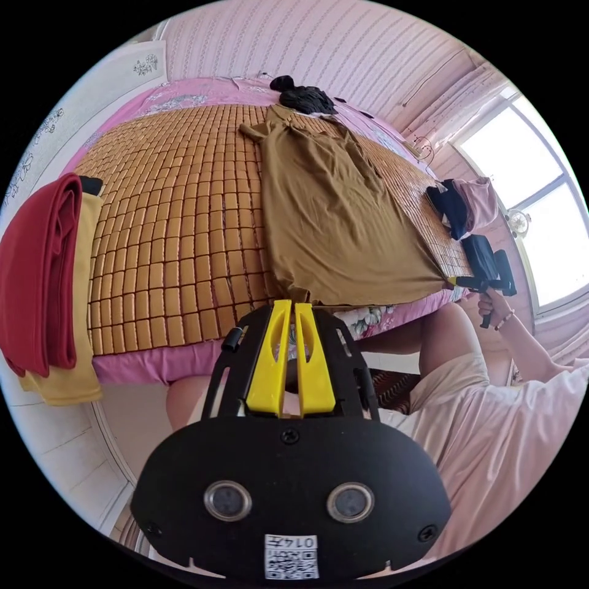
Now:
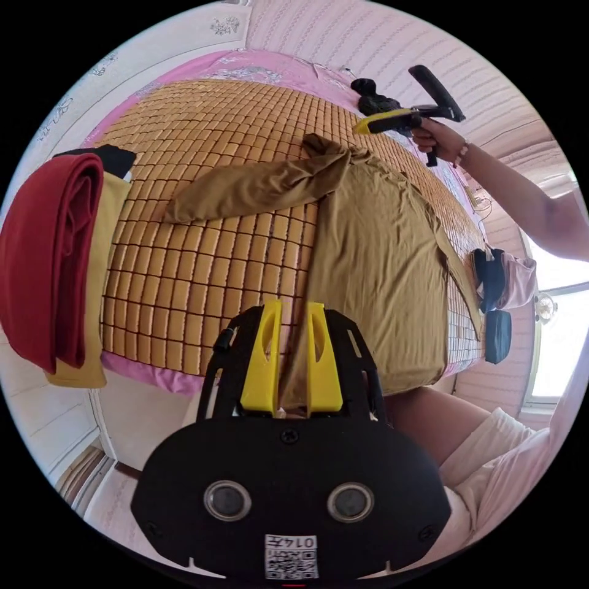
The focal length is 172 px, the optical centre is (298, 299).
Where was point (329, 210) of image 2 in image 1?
[270, 179]
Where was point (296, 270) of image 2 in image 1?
[252, 228]
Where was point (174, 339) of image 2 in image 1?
[156, 316]
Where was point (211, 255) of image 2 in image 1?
[177, 237]
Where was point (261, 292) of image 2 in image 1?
[225, 252]
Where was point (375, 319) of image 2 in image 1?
[342, 254]
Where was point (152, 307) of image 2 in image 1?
[133, 294]
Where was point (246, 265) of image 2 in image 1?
[209, 236]
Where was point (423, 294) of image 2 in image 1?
[385, 229]
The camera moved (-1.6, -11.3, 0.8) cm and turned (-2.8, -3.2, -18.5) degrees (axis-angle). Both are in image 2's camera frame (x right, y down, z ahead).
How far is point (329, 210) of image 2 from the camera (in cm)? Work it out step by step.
In image 1: (270, 179)
Lens distortion: too large to triangulate
Depth ≈ 31.3 cm
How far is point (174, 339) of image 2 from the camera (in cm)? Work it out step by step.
In image 1: (156, 316)
Lens distortion: too large to triangulate
Depth ≈ 21.6 cm
